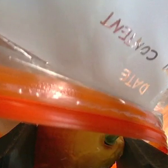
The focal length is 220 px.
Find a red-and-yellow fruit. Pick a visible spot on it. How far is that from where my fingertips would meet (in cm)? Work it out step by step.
Where the fingertips would meet: pixel (76, 125), depth ≈ 14.9 cm
Red-and-yellow fruit: pixel (73, 166), depth ≈ 10.6 cm
Ahead = object depth - fingertip depth = 10.6 - 14.9 = -4.3 cm
Right of the fingertips ≈ -0.1 cm
Down from the fingertips ≈ 1.5 cm
Total distance = sqrt(ahead^2 + right^2 + down^2) = sqrt((-4.3)^2 + (-0.1)^2 + 1.5^2) = 4.6 cm
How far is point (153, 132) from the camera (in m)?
0.085
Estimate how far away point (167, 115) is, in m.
0.263
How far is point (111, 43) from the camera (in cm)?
6.6
